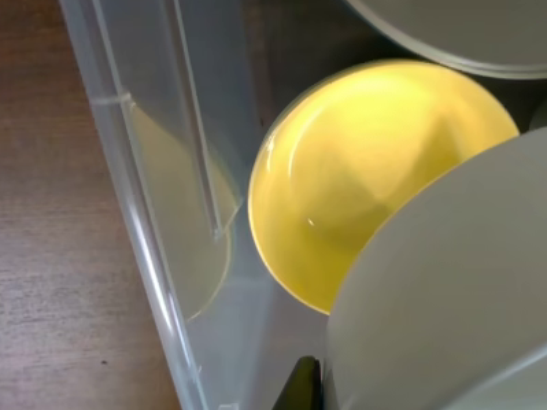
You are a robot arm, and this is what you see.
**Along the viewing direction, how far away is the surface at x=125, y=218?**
26.8 cm

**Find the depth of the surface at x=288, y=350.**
30.2 cm

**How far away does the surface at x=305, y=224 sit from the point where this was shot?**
23.8 cm

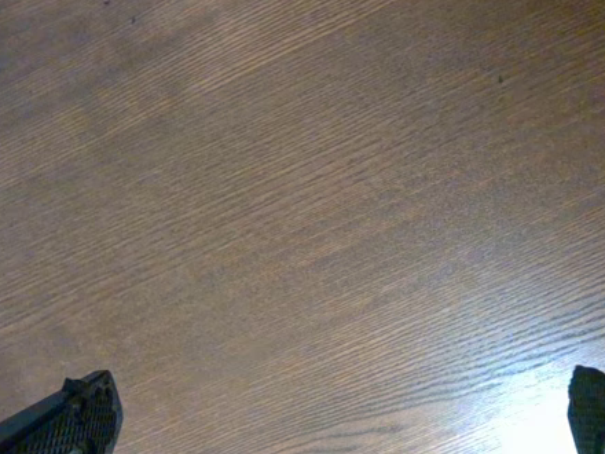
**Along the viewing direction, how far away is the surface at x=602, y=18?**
29.8 cm

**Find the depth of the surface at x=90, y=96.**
33.2 cm

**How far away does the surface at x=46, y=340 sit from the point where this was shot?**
33.3 cm

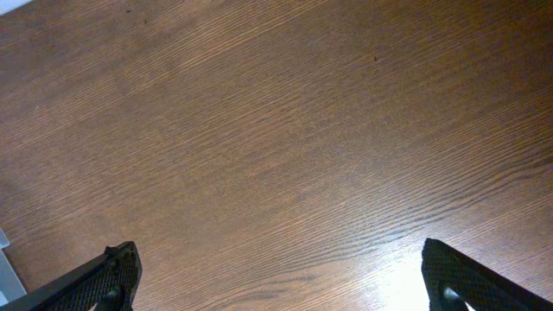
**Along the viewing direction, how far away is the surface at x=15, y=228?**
32.2 cm

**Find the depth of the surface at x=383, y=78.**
31.3 cm

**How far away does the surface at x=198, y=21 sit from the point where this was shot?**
31.8 cm

